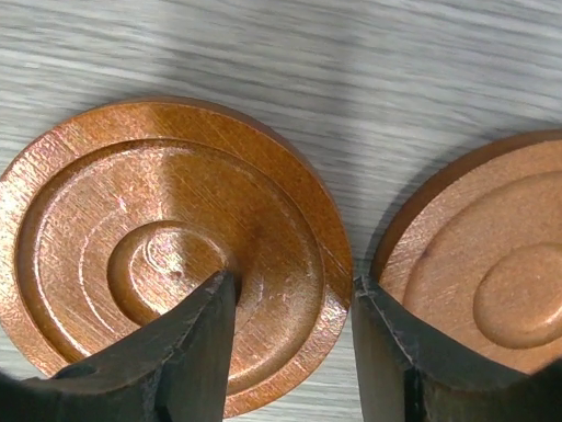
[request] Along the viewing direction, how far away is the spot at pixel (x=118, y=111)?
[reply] Approximately 12.4 centimetres
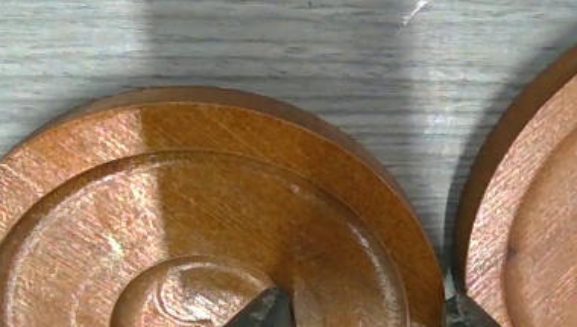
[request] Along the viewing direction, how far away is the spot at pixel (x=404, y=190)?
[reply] Approximately 14.4 centimetres
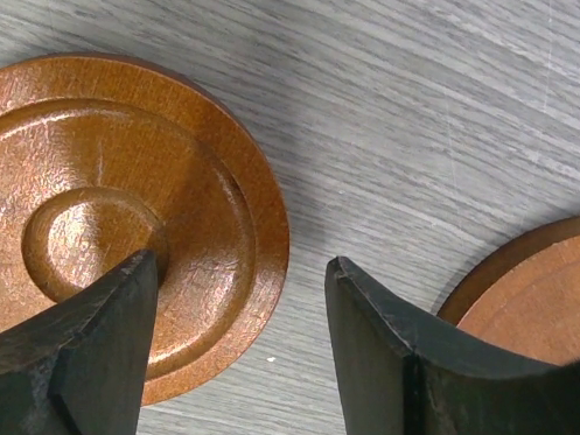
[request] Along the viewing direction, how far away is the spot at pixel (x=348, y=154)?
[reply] Approximately 15.2 centimetres
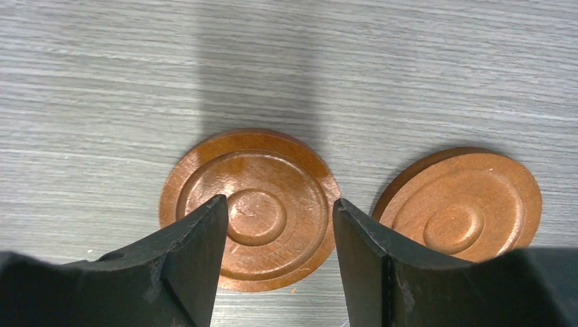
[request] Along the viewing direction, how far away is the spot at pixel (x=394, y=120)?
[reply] Approximately 17.0 centimetres
